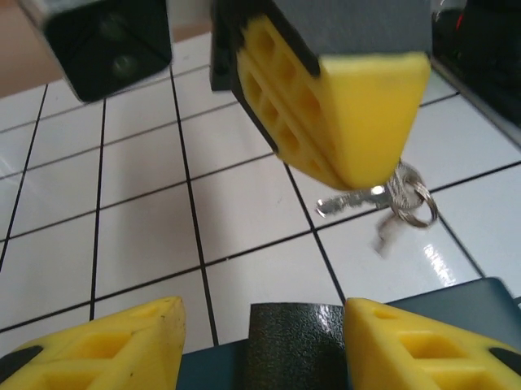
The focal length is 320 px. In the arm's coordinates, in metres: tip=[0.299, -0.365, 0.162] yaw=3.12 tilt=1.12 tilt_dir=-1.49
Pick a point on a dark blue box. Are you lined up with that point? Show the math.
Dark blue box: pixel (464, 297)
Where the gripper would land if lowered vertically: (271, 326)
Gap right in the picture: about 0.065 m
Gap up in the picture: about 0.009 m
Picture right, in the arm's axes = (cos(yaw), sin(yaw)) = (cos(3.12), sin(3.12)) = (-1.000, 0.022)
Picture up, in the arm's axes = (-sin(yaw), cos(yaw)) = (-0.022, -1.000)
Move = gap right * picture right + gap up * picture up = 0.065 * (-1.000, 0.022) + 0.009 * (-0.022, -1.000) = (-0.065, -0.008) m
Target = tip + move = (0.299, -0.365) + (-0.065, -0.008) = (0.234, -0.373) m
Distance to move = sqrt((-0.065)^2 + (-0.008)^2) = 0.065 m
Lined up (within 0.02 m)? 0.065 >= 0.02, so no
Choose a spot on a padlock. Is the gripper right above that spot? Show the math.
Padlock: pixel (298, 349)
Where the gripper would land if lowered vertically: (271, 326)
Gap right in the picture: about 0.008 m
Gap up in the picture: about -0.007 m
Picture right, in the arm's axes = (cos(yaw), sin(yaw)) = (cos(3.12), sin(3.12)) = (-1.000, 0.022)
Picture up, in the arm's axes = (-sin(yaw), cos(yaw)) = (-0.022, -1.000)
Move = gap right * picture right + gap up * picture up = 0.008 * (-1.000, 0.022) + (-0.007) * (-0.022, -1.000) = (-0.008, 0.007) m
Target = tip + move = (0.299, -0.365) + (-0.008, 0.007) = (0.291, -0.358) m
Distance to move = sqrt((-0.008)^2 + 0.007^2) = 0.011 m
Lined up (within 0.02 m)? 0.011 < 0.02, so yes
